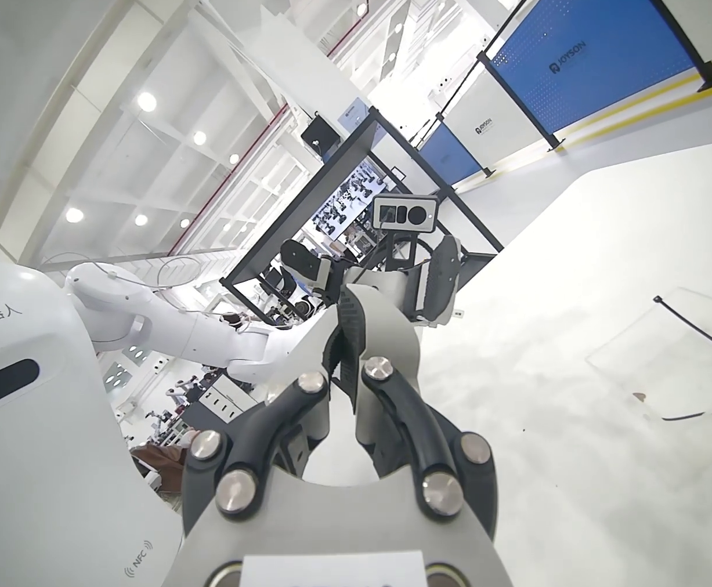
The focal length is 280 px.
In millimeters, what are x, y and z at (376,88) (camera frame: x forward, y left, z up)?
(5297, -360, 3904)

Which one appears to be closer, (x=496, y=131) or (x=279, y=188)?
(x=496, y=131)

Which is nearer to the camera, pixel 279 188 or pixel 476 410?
pixel 476 410

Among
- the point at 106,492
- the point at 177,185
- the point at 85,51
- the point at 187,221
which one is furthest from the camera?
the point at 187,221

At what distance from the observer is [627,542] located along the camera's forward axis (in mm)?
159

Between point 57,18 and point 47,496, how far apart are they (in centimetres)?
319.2

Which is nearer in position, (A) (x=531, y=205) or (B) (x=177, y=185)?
(A) (x=531, y=205)

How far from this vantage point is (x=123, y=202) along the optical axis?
3.279m

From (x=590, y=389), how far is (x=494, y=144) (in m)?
3.545

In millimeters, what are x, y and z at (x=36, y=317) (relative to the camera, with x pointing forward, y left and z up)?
(258, 323, -25)

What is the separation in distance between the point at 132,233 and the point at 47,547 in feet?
15.724

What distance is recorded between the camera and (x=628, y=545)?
15.7 cm

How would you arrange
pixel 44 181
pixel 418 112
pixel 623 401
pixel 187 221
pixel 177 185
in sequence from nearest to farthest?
pixel 623 401
pixel 44 181
pixel 177 185
pixel 187 221
pixel 418 112

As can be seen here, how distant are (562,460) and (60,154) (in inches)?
146.34

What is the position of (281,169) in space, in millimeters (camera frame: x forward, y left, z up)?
(5399, 1509, 2340)

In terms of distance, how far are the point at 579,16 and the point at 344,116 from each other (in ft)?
7.752

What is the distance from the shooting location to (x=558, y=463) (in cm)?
22.7

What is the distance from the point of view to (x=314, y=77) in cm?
316.6

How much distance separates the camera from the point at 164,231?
438.0cm

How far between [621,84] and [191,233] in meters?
5.347

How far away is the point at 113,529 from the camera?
10.51 inches

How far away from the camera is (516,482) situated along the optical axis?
24.0cm

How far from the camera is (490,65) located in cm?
231.4
